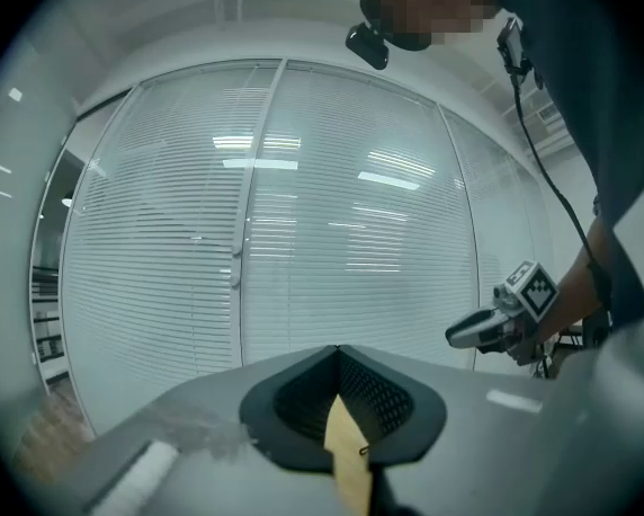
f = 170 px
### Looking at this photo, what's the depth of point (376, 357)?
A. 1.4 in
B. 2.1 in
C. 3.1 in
C

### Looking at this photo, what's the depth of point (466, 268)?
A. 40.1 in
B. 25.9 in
B

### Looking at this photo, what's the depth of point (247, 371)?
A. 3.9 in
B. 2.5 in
B

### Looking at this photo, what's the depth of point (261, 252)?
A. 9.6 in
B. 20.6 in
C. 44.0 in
B

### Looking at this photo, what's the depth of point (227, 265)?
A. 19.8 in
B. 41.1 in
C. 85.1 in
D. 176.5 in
A

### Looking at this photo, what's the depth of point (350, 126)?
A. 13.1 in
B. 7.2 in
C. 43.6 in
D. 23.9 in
D

